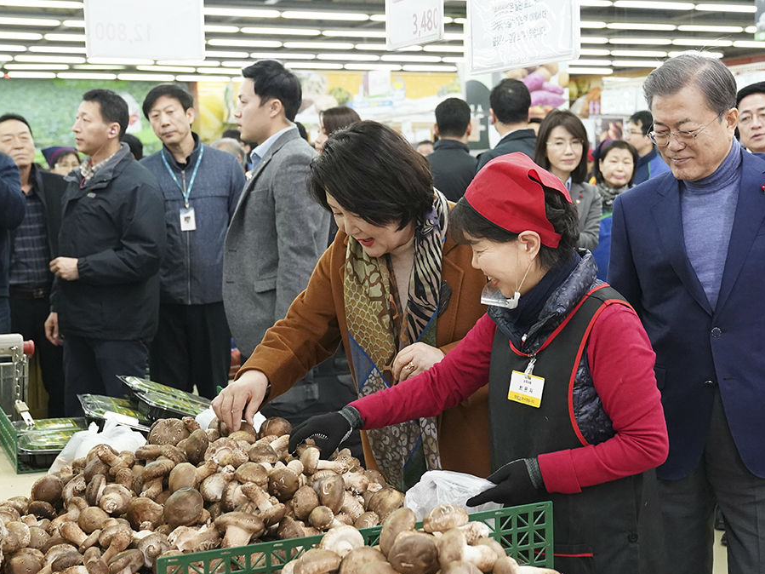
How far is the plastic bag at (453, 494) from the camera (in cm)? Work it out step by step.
Endpoints: (404, 499), (493, 486)
Real span ≈ 17.0 cm
Apparent span = sqrt((493 - 404)^2 + (499 - 486)^2) = 90 px
Focal length ≈ 940 px
Depth = focal length * real span / apparent span = 940 * 17.0 / 90 = 177.6 cm
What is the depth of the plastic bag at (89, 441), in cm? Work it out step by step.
Endpoints: (49, 469), (145, 442)
Real span ≈ 24.7 cm
Apparent span = sqrt((145 - 49)^2 + (469 - 442)^2) = 100 px
Depth = focal length * real span / apparent span = 940 * 24.7 / 100 = 232.2 cm
